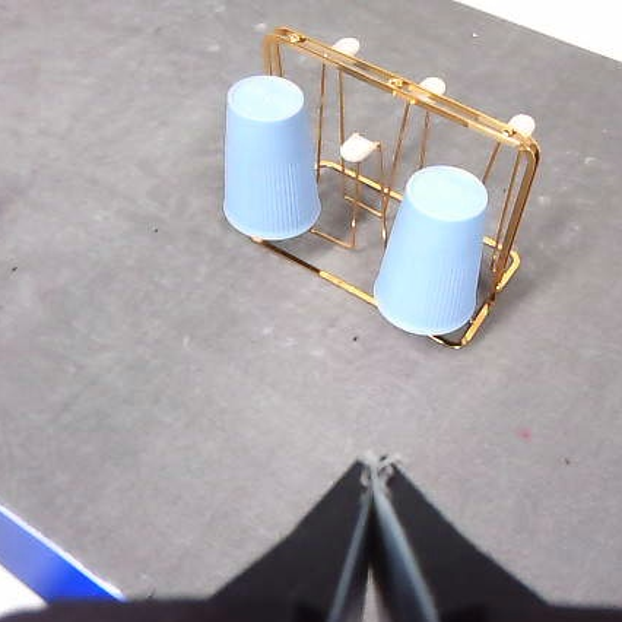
Operator: how far away is the blue cup seen at (272, 197) from the camera in this shot
Reply in plain English.
Robot: The camera depth at the blue cup seen at (272, 197) is 487mm.
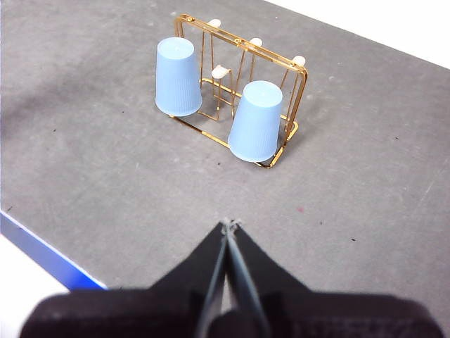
Operator: how far away is the blue cup seen at (178, 95) from the camera in this shot
Reply in plain English.
Robot: The camera depth at the blue cup seen at (178, 95) is 486mm.
